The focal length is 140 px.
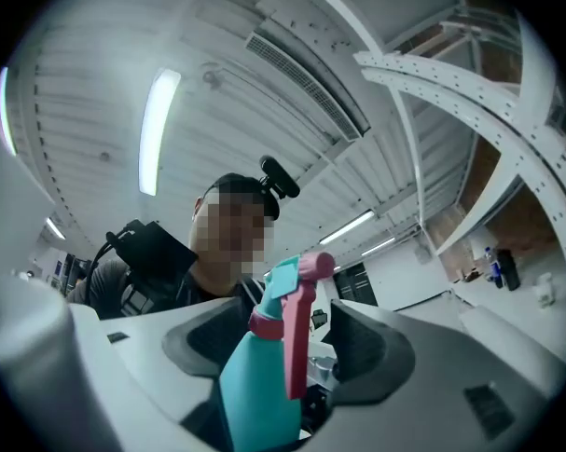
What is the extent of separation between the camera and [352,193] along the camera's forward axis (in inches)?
92.91

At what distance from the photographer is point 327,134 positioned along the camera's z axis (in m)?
1.457

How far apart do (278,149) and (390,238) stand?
4649mm

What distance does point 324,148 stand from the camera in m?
1.605

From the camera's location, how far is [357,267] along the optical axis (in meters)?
5.673

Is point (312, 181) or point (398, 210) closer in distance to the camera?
point (312, 181)

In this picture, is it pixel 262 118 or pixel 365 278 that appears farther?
pixel 365 278

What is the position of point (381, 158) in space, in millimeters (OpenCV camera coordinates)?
(1507, -1044, 1785)

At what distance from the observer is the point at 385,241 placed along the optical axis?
4.143 m

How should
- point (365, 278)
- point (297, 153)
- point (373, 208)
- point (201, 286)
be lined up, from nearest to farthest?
point (201, 286), point (297, 153), point (373, 208), point (365, 278)

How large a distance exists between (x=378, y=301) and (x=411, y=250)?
2.527 meters

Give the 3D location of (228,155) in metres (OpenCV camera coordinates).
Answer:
(-0.611, -0.807, 1.451)

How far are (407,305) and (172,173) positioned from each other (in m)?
7.623

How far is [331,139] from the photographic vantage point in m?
1.509

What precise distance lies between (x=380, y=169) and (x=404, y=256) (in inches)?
183.20

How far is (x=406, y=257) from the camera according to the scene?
14.570ft

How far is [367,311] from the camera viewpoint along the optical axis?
0.072 m
